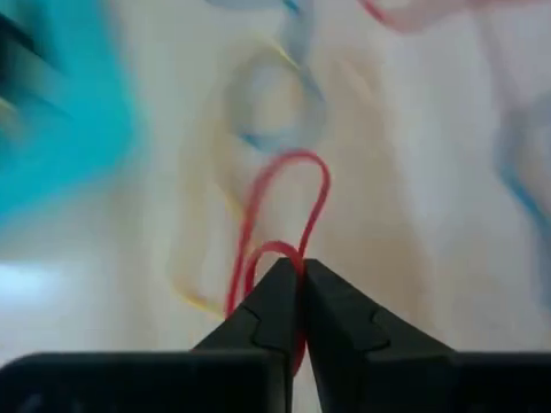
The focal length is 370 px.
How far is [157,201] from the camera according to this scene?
19.8 centimetres

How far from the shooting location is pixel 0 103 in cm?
22.1

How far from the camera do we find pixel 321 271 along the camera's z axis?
9.6 centimetres

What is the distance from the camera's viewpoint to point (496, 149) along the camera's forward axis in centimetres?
16.1

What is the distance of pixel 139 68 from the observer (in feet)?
0.697

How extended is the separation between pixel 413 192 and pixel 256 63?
0.336ft

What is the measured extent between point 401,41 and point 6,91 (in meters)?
0.236

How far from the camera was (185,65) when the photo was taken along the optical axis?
205 mm

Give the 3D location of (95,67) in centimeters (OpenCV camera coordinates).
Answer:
(-10.8, -8.4, 22.0)

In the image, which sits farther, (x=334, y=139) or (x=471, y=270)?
(x=334, y=139)

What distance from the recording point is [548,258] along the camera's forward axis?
15.2 centimetres

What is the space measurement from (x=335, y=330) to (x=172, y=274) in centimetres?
13.8

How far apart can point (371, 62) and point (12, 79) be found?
0.727 feet

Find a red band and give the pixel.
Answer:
[315, 184]

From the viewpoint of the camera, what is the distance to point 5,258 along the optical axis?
0.219 metres

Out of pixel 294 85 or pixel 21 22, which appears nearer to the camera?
pixel 294 85

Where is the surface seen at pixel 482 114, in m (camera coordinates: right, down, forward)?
(0.091, -0.040, 0.165)

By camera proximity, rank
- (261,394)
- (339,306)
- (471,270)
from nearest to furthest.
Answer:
(261,394), (339,306), (471,270)
